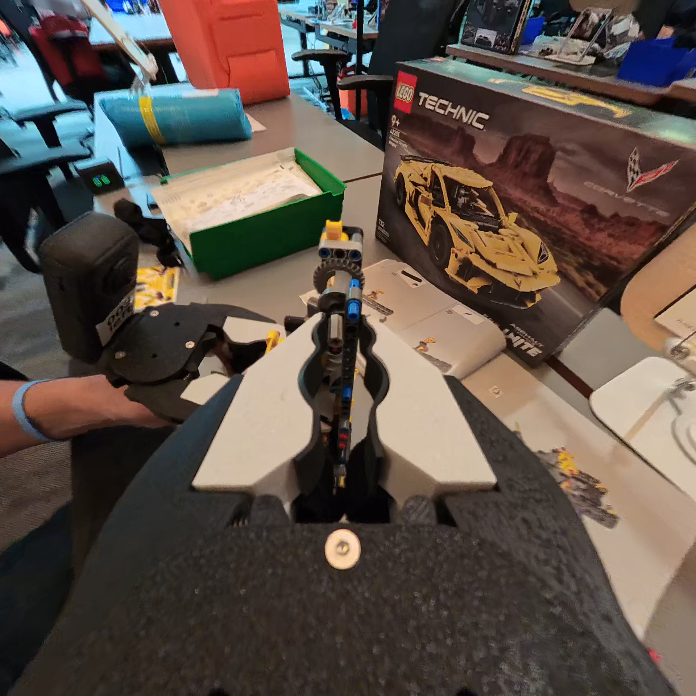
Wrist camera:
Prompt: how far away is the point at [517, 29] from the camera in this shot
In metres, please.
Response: About 1.458 m

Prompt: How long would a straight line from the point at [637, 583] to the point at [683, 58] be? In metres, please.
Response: About 1.805 m

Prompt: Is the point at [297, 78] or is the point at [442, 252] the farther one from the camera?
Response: The point at [297, 78]

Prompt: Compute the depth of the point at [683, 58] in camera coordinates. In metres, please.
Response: About 1.078 m

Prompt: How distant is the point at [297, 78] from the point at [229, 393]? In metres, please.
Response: About 5.004 m

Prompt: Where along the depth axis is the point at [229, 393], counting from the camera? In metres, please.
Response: About 0.088 m

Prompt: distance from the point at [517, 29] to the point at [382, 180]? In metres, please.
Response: About 1.786 m

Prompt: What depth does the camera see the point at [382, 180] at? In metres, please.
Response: About 0.510 m

